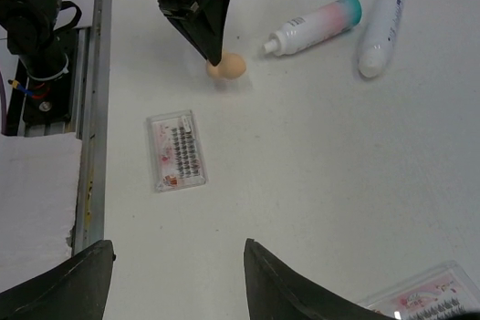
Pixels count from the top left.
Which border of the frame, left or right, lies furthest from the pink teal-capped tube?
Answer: left
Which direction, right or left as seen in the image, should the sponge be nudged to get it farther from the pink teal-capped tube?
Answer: left
